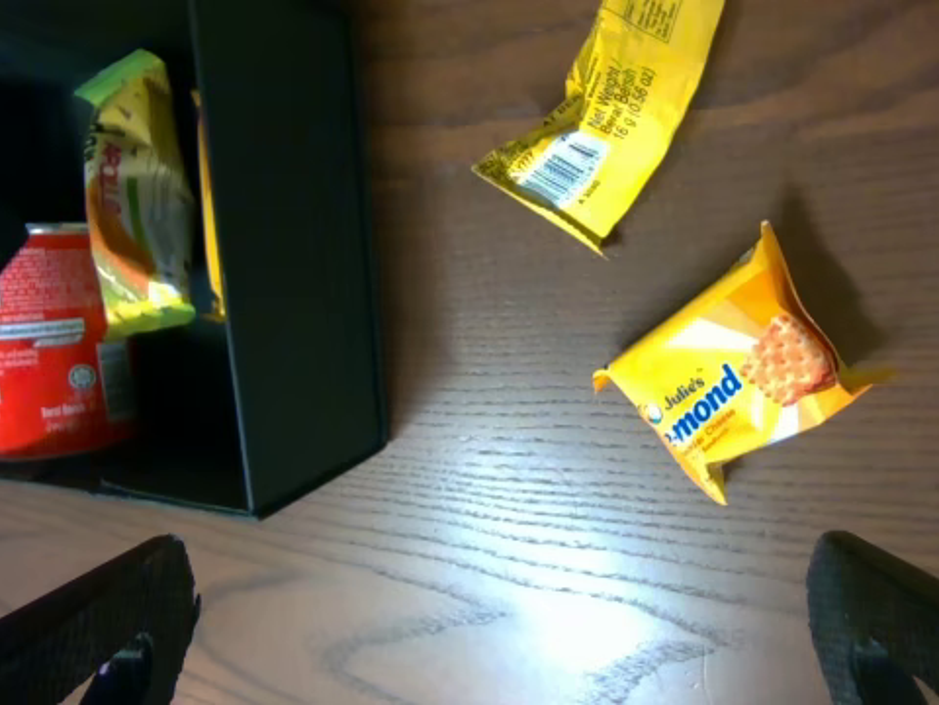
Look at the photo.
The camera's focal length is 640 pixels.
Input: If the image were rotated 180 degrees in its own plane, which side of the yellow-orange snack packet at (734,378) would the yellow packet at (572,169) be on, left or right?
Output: right
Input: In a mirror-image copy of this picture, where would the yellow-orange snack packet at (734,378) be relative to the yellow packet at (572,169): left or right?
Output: left
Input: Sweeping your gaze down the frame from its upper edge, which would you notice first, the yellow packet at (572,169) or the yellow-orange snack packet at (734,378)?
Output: the yellow packet
